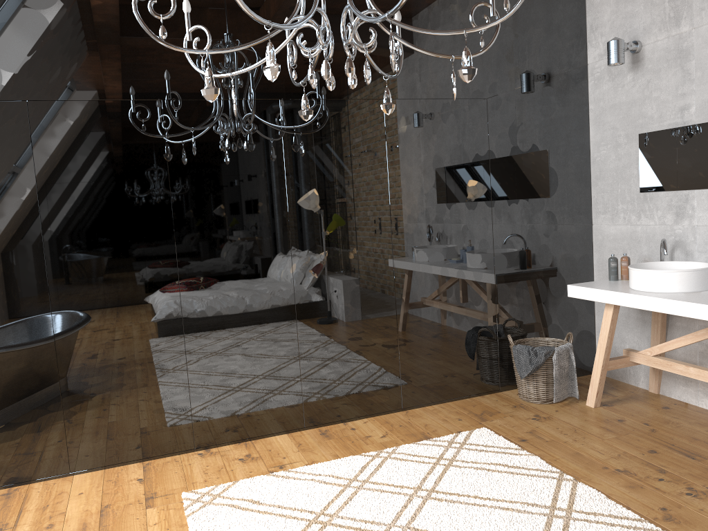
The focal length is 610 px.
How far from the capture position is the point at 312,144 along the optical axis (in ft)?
12.0

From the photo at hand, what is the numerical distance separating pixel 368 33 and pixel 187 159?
1.35 m

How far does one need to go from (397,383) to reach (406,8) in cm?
237

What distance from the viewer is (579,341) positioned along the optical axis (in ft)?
14.7

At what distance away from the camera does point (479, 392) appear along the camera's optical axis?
13.8ft

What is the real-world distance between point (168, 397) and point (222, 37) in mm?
2058

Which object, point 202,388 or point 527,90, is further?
point 527,90

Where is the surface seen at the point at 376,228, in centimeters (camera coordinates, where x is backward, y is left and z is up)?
(-385, -14, 23)

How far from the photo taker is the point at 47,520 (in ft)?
9.32

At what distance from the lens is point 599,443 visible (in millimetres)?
3287

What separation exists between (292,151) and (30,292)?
1.62 meters

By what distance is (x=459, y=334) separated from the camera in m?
4.11

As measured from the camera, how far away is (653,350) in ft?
12.0

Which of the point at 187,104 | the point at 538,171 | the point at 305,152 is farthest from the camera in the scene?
the point at 538,171

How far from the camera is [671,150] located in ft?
12.2

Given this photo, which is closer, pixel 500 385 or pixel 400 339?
pixel 400 339

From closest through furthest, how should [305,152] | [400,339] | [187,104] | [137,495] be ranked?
[137,495], [187,104], [305,152], [400,339]

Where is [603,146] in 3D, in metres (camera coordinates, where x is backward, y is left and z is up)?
(-4.25, -1.73, 0.82)

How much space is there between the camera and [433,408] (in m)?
4.02

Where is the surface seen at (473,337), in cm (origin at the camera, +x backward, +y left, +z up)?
(-415, -81, -48)

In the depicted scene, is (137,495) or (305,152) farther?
(305,152)

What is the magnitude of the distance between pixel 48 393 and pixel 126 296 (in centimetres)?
64

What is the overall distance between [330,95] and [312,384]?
176 cm
